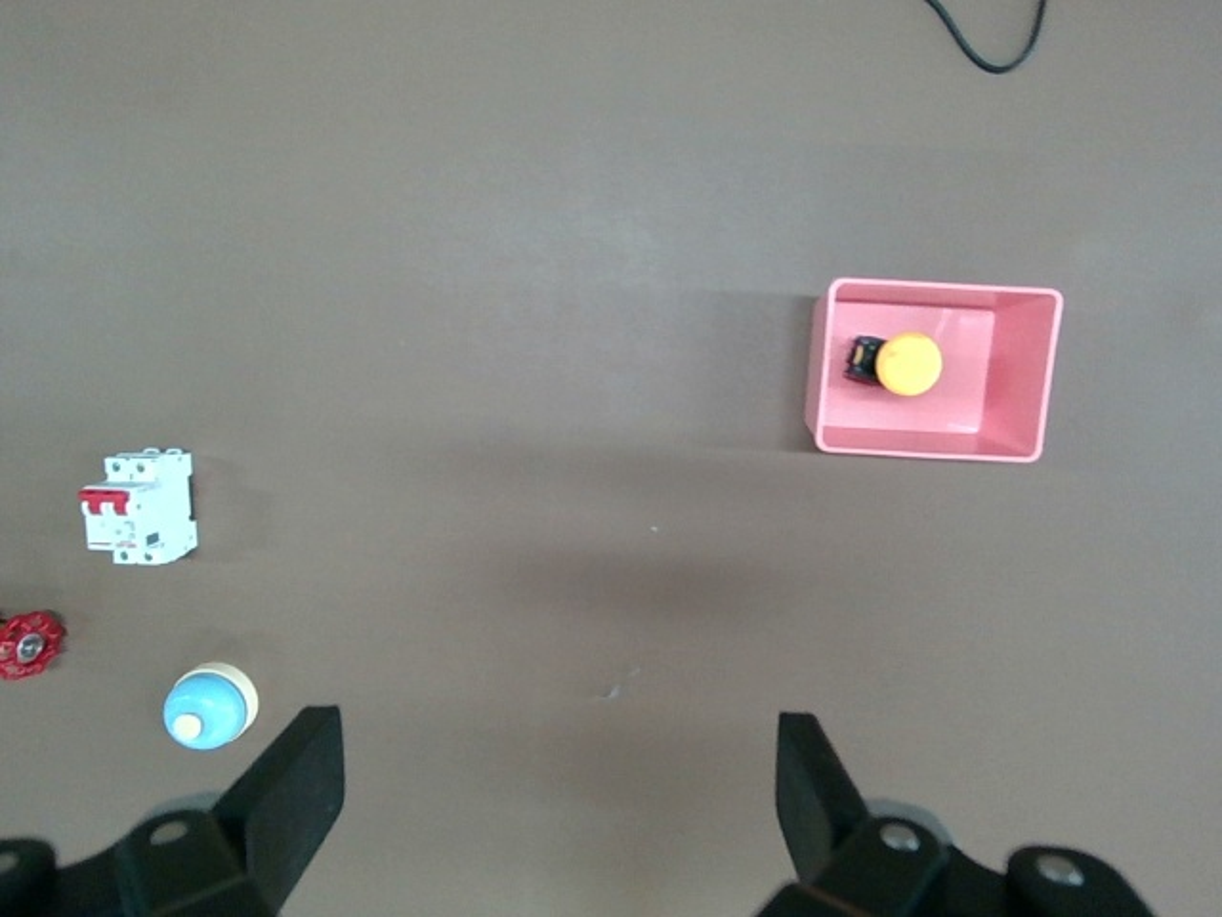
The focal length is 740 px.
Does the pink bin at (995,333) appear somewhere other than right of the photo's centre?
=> no
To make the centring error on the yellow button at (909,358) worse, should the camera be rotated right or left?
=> left
